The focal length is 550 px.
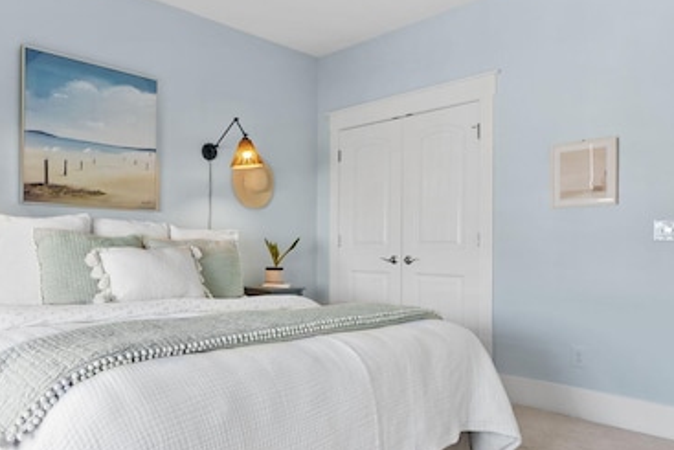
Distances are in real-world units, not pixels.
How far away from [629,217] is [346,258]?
203cm

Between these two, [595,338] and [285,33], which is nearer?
[595,338]

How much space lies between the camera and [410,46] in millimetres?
4396

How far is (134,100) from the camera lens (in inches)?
139

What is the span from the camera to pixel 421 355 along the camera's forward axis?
2.13 meters

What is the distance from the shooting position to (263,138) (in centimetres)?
449

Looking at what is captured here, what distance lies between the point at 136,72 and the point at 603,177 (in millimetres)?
2957

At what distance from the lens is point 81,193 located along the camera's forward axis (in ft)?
10.6

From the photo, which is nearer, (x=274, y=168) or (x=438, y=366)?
(x=438, y=366)

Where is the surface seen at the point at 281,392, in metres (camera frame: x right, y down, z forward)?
(-0.16, 0.48, 1.54)

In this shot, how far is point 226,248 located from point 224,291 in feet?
0.93

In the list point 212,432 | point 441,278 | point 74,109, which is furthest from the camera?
point 441,278

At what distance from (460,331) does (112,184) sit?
90.2 inches

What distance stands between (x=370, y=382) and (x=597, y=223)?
2.27m

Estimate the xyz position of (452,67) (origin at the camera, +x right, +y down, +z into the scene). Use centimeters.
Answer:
(78, -111, 416)

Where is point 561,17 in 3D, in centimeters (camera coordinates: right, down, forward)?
(133, -127, 374)

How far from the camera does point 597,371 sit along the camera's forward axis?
3514mm

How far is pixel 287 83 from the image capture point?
4.72m

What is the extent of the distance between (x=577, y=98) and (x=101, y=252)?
294cm

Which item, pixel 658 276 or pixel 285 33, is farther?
pixel 285 33

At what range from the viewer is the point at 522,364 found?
3.80m

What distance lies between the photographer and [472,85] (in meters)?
4.06

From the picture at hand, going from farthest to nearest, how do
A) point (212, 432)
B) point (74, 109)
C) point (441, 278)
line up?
point (441, 278)
point (74, 109)
point (212, 432)
